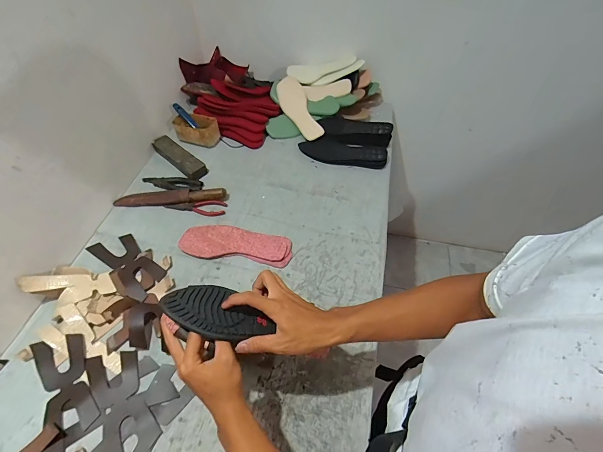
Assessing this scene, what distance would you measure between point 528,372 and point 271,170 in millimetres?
756

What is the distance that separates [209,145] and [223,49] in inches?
15.75

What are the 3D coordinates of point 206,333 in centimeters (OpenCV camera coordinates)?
(-12.4, 14.1, 43.1)

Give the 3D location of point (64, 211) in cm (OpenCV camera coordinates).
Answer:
(-50.4, -3.0, 70.0)

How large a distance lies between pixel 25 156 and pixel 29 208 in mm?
97

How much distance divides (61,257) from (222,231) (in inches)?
13.34

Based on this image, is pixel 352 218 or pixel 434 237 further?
pixel 434 237

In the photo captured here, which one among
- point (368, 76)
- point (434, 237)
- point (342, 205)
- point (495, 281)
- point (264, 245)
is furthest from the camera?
point (434, 237)

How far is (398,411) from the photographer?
19.62 inches

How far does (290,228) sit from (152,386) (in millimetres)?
426

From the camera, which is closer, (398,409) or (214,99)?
(398,409)

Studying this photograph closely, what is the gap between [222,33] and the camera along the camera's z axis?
1061mm

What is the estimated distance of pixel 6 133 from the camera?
22.36 inches

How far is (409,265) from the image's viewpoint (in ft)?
4.96

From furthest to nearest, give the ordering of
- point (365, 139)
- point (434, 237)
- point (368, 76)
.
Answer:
point (434, 237) > point (368, 76) > point (365, 139)

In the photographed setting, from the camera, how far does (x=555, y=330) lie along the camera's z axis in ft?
0.77

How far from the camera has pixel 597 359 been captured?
0.20 meters

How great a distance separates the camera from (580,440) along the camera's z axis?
0.19 meters

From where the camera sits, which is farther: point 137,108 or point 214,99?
point 214,99

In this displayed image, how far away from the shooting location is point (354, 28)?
2.708 feet

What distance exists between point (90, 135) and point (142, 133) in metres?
0.19

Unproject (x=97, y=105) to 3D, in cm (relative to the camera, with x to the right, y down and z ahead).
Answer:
(-46.4, -27.4, 74.6)

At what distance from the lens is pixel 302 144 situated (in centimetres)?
96.9
